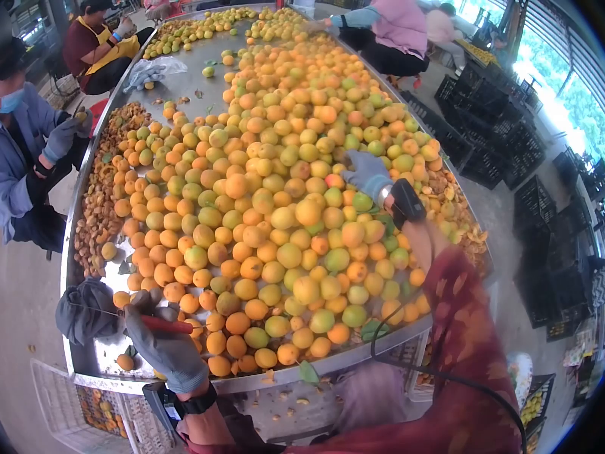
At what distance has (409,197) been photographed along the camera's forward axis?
1.070 ft

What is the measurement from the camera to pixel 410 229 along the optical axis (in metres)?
0.357

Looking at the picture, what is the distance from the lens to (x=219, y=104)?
0.625 metres

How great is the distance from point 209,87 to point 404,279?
836mm

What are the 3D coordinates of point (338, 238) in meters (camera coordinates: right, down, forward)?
(0.068, 0.022, 0.442)

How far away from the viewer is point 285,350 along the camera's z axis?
34.6 centimetres

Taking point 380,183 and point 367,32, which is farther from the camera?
point 367,32

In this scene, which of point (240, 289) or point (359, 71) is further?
point (359, 71)

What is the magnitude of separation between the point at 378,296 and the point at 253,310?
23.8 cm

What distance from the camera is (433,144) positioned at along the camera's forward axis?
53.7cm

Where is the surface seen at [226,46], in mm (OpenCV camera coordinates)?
(-342, -866, 817)

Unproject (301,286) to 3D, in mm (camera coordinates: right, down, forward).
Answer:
(0, 94, 362)

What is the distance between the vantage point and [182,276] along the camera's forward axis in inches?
14.81

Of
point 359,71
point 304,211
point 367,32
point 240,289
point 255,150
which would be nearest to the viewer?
point 240,289

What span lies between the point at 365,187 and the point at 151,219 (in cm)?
43.8

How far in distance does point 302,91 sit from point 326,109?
9.5cm

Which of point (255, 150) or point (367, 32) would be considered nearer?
point (255, 150)

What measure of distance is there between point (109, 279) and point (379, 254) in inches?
22.64

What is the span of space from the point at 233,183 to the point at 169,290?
238 mm

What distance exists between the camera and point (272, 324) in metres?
0.359

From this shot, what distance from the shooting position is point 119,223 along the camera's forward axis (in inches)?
16.43

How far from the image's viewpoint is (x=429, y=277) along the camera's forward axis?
310mm

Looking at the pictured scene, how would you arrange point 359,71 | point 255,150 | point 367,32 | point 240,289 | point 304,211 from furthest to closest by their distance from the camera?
1. point 367,32
2. point 359,71
3. point 255,150
4. point 304,211
5. point 240,289
